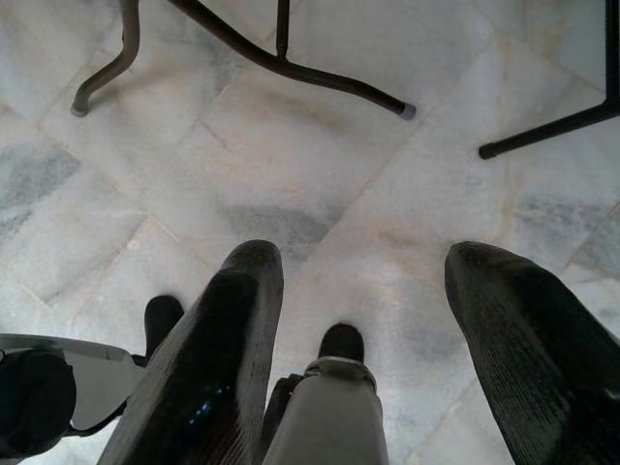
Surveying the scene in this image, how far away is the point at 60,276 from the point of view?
703 millimetres

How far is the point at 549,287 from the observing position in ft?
0.23

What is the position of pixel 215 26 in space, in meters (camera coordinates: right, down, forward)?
(-0.115, -0.244, 0.474)

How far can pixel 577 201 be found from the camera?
24.72 inches

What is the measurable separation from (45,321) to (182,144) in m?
0.40

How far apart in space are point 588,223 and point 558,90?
0.23 metres

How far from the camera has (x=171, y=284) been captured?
0.67 meters

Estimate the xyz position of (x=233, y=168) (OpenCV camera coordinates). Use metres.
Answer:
(-0.135, -0.106, 0.691)

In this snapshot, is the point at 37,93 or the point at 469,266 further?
the point at 37,93

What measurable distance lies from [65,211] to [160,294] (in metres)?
0.25

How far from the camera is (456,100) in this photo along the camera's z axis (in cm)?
66.6

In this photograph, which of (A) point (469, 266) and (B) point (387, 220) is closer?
(A) point (469, 266)

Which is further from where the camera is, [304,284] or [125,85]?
[125,85]

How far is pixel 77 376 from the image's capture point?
37.5 centimetres

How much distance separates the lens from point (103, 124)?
74.0 centimetres

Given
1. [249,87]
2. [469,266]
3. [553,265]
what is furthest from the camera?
[249,87]

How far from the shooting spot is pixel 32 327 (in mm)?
693

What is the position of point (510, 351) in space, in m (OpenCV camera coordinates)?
(0.036, 0.022, 0.070)

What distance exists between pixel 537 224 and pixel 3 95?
102.7 centimetres

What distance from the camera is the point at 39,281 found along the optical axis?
707 millimetres

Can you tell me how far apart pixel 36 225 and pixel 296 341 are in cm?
53.1

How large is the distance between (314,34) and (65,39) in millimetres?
508

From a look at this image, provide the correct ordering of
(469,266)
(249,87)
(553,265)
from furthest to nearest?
(249,87) → (553,265) → (469,266)
